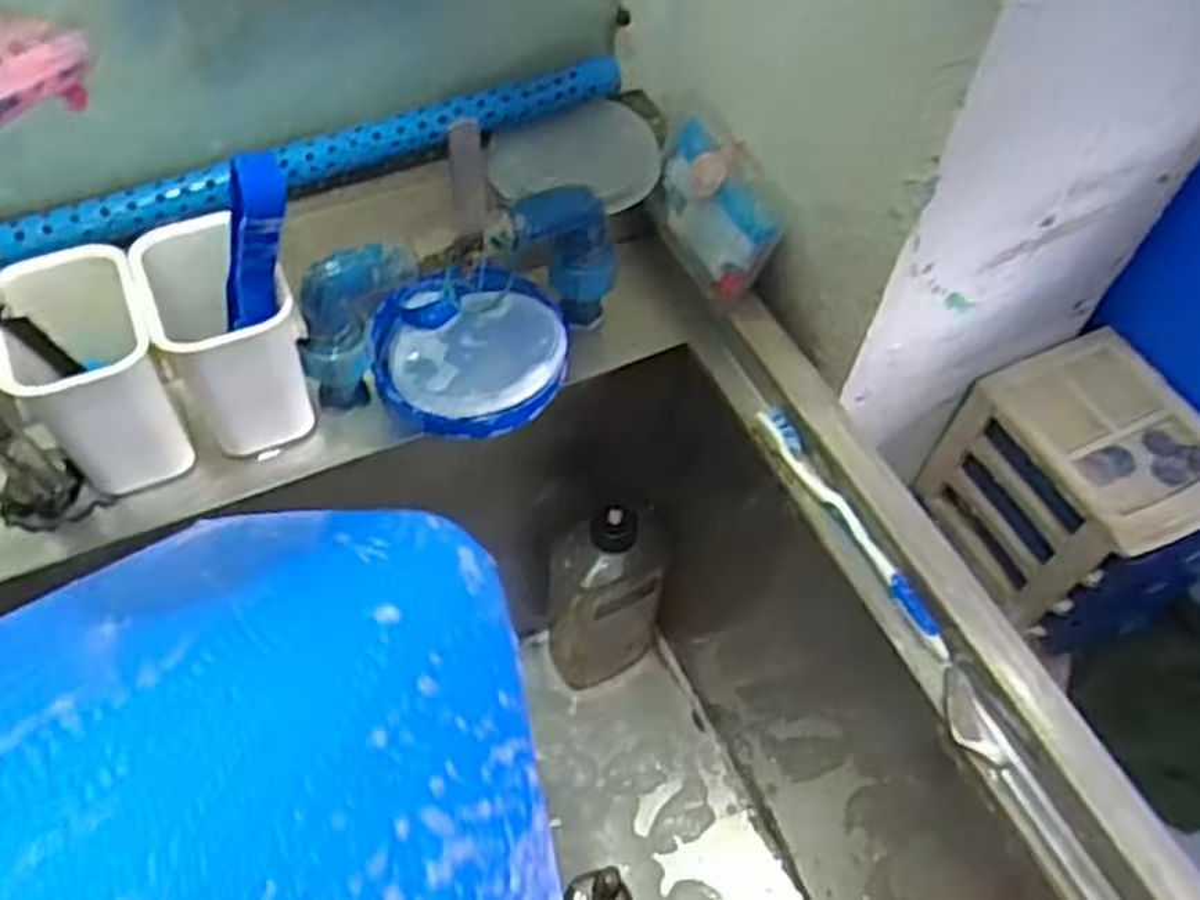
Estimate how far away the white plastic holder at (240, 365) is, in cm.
55.3
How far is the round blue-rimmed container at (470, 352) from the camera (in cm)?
61.0
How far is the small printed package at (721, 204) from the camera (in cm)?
63.4
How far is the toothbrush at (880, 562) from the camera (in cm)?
56.9
